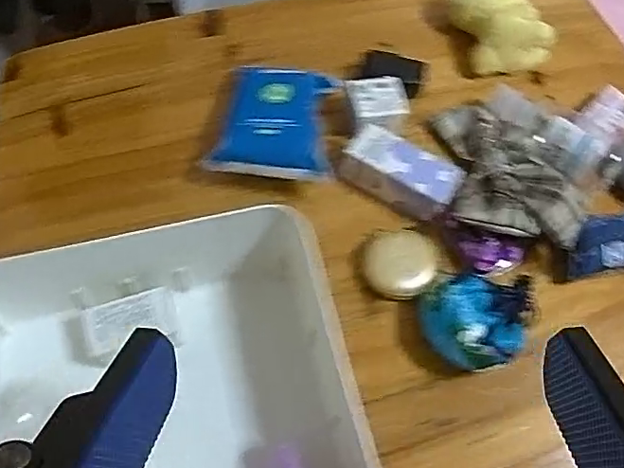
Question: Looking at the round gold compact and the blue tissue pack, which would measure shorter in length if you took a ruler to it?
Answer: round gold compact

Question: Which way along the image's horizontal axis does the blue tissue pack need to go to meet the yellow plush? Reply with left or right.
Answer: right

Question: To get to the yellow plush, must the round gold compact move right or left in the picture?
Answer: right

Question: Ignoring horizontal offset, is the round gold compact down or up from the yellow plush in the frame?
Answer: down

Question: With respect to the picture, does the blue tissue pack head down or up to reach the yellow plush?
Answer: up

